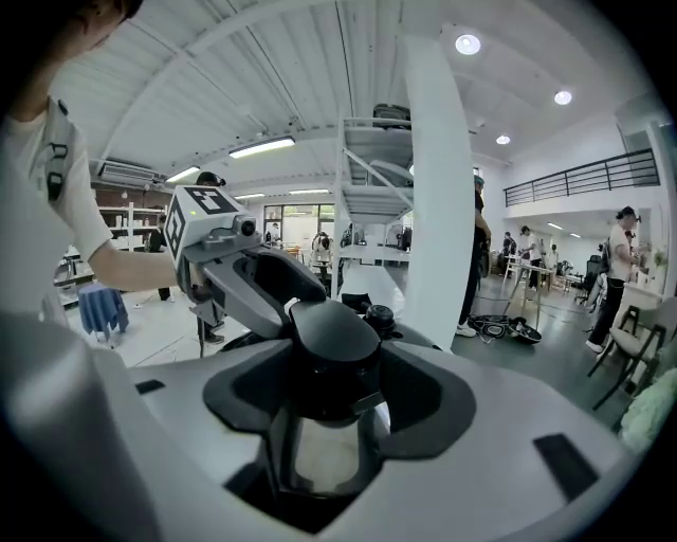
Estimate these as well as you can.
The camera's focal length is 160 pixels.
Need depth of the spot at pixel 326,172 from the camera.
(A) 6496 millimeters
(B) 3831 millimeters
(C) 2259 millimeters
B
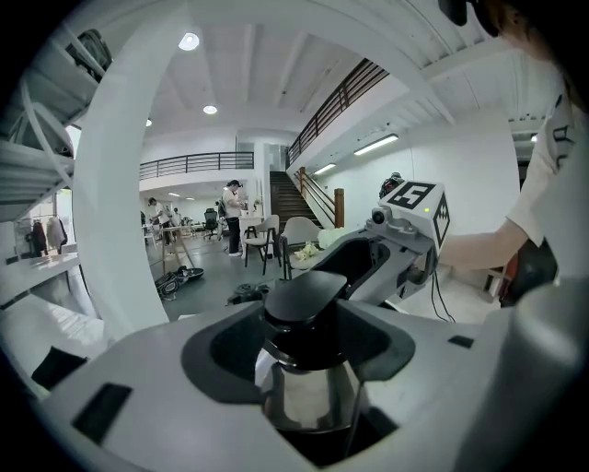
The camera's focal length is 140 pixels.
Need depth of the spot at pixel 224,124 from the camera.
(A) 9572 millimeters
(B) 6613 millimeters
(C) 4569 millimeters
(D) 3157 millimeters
C
